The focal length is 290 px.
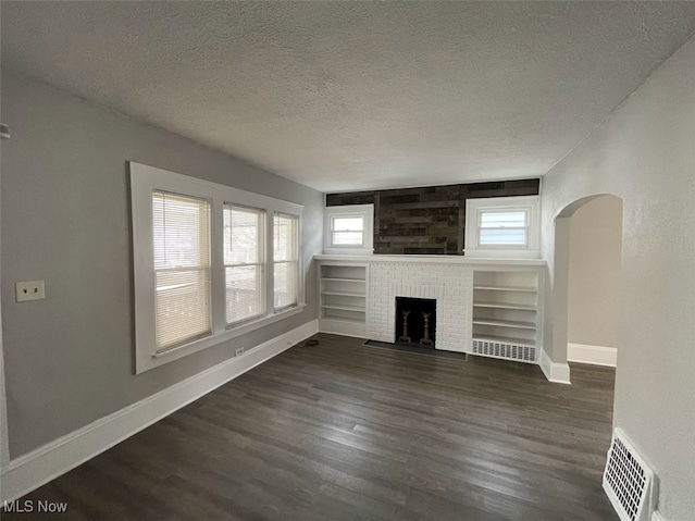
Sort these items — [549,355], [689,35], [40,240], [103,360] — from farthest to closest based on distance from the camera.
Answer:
[549,355] > [103,360] > [40,240] > [689,35]

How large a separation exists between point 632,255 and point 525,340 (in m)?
2.76

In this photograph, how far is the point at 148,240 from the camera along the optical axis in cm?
239

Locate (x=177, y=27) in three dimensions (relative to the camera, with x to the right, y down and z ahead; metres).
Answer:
(-0.76, -1.05, 1.29)

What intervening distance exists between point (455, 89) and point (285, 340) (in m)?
3.72

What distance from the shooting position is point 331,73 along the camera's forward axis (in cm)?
163

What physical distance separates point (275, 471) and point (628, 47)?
10.2ft

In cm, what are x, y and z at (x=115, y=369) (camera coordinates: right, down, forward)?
(-180, 85, 223)

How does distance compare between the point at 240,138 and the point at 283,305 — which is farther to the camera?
the point at 283,305

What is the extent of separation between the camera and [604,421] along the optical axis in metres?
2.55

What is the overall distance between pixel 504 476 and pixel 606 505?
21.3 inches

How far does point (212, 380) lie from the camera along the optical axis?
3.05m

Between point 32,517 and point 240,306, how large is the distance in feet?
6.91

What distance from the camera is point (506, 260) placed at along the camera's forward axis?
393 centimetres

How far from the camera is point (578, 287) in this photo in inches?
153

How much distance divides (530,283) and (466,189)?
167 centimetres

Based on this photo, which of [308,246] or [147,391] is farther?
[308,246]

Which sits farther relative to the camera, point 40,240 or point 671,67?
point 40,240

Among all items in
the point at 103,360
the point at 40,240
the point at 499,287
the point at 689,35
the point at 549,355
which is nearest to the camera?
the point at 689,35

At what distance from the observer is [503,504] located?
1705 mm

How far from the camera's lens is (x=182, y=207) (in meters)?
2.71

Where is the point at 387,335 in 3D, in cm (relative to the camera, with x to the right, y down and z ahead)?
(67, 124, 472)

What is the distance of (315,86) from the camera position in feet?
5.77
